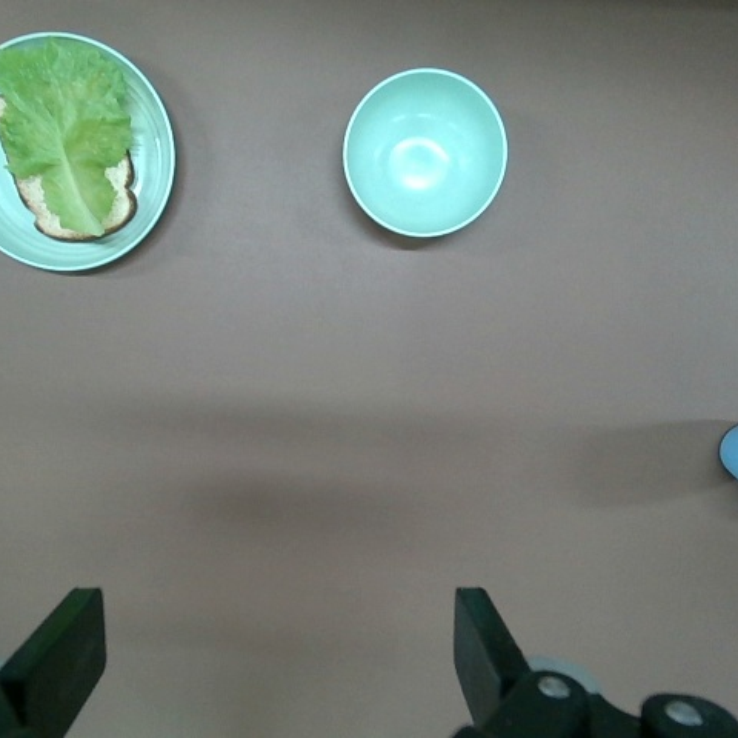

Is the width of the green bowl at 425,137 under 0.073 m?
no
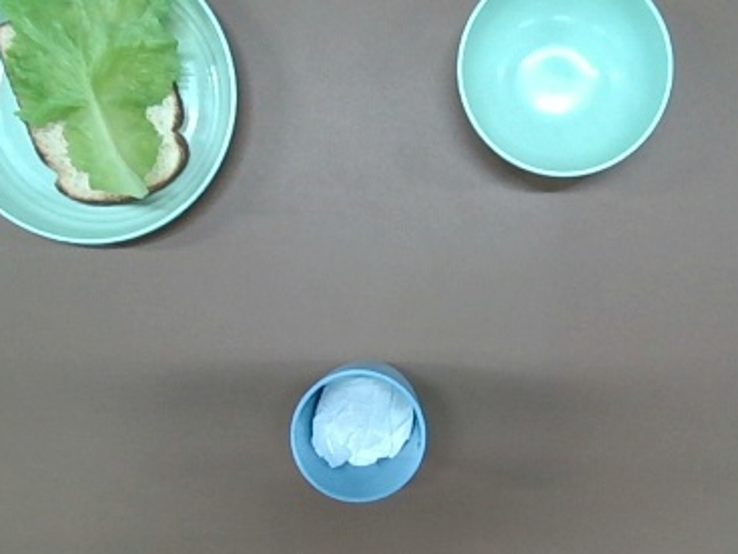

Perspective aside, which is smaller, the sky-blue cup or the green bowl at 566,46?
the sky-blue cup
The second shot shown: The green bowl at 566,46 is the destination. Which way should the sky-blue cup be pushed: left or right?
right
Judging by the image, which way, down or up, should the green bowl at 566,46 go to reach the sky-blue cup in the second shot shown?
down
